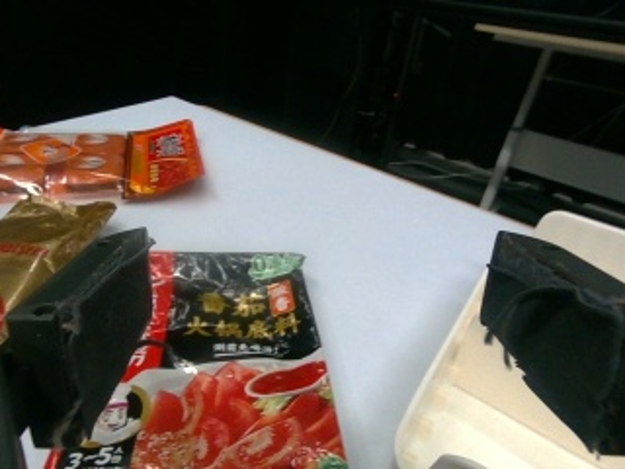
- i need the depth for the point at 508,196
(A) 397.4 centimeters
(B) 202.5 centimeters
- B
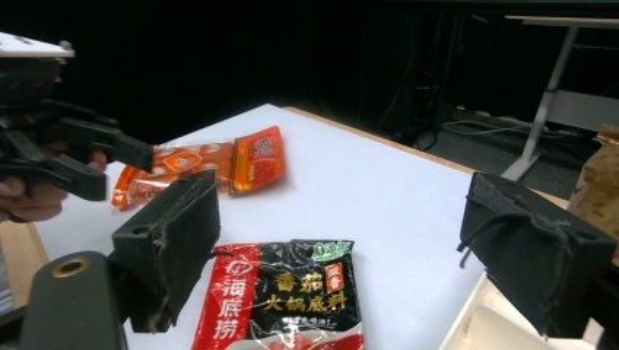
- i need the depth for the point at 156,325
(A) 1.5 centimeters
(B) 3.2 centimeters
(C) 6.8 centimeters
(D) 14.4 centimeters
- C
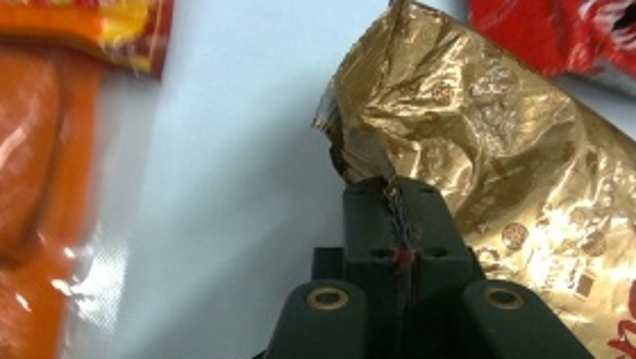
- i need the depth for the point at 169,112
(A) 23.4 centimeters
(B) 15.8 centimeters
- B
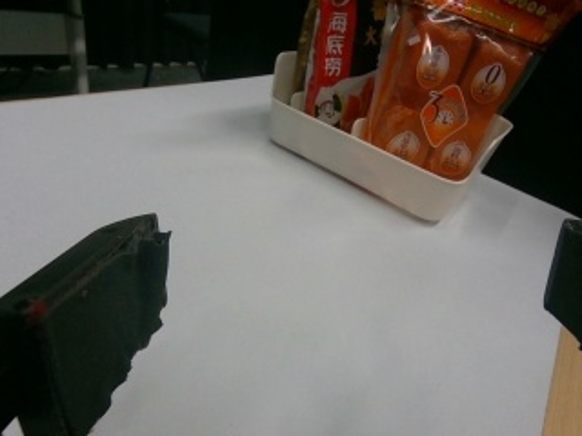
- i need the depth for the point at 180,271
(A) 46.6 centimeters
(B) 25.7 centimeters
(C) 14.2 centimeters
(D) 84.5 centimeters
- B
